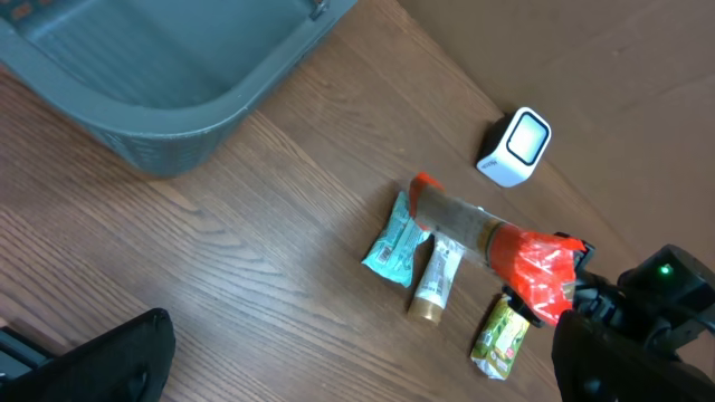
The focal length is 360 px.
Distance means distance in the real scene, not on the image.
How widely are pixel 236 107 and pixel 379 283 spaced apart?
1.116ft

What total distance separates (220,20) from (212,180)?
9.34 inches

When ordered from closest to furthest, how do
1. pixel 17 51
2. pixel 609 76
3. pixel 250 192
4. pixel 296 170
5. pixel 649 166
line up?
pixel 17 51 < pixel 250 192 < pixel 296 170 < pixel 609 76 < pixel 649 166

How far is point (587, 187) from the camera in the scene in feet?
2.569

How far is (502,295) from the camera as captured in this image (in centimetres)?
64.4

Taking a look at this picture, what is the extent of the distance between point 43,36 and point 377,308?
1.758 ft

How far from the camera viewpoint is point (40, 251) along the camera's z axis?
14.93 inches

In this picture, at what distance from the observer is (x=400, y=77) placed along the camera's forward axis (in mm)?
642

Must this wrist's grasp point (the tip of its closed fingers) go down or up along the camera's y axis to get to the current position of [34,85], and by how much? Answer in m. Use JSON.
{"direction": "up", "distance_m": 0.112}

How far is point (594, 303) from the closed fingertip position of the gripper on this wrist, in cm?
36.4

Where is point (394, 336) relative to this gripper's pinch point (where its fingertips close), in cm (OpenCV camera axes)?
(5.2, 16.5, 43.9)

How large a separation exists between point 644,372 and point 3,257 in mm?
513

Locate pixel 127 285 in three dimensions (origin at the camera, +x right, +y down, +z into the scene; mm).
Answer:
(-262, 94, 407)

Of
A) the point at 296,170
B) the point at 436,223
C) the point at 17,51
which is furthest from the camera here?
the point at 296,170

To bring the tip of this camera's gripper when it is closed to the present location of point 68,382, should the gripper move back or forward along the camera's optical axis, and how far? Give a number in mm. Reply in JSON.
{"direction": "back", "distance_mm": 33}

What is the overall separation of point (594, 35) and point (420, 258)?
1.452 feet

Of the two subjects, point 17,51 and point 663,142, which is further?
point 663,142

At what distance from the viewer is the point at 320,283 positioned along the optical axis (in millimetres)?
502

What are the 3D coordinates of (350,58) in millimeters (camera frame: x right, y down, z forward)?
(-16, -238, 602)

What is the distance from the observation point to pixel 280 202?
501mm

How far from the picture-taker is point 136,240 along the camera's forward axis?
41.8 cm

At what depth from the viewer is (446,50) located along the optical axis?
70.8cm

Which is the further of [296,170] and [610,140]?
[610,140]

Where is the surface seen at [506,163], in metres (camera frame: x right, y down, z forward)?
(0.259, -0.068, 0.638)

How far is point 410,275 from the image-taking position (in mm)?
537

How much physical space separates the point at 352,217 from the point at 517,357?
1.281ft

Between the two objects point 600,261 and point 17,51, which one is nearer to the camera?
point 17,51
